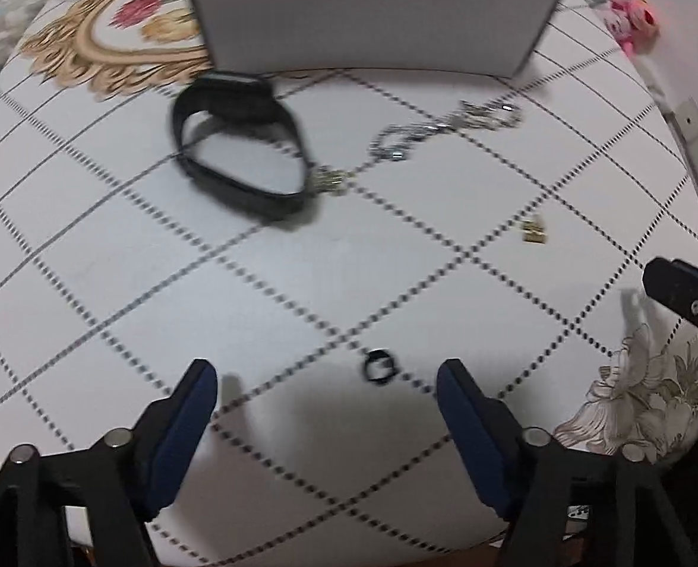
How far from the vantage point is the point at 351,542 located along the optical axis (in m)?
0.12

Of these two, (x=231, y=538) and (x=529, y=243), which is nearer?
(x=231, y=538)

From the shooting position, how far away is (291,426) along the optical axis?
130 millimetres

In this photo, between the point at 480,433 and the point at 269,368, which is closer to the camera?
the point at 480,433

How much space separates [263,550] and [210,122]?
0.20 m

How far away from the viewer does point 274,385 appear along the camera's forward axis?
0.13 m

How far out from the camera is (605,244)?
0.521 ft

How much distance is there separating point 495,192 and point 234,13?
0.15 metres

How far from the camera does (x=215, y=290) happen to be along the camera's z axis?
0.14 metres

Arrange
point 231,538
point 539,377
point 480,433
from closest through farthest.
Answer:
point 480,433, point 231,538, point 539,377

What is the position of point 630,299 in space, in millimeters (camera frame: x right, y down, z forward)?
(152, 11, 153)

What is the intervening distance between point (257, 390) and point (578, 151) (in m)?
0.21

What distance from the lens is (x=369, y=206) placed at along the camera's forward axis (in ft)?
0.50

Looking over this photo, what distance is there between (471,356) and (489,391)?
0.056 ft

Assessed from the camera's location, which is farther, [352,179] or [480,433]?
[352,179]

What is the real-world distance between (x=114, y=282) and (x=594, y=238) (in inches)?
9.24

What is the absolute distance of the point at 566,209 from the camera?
0.530 feet

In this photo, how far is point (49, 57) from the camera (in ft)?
0.56

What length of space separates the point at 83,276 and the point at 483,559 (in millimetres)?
224

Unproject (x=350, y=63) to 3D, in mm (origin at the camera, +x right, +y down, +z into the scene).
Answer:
(3, -116, 168)

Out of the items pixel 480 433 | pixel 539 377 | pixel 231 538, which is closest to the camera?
pixel 480 433

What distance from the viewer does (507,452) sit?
0.07 metres

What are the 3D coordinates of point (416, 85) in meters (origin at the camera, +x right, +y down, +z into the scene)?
(0.038, -0.105, 0.173)
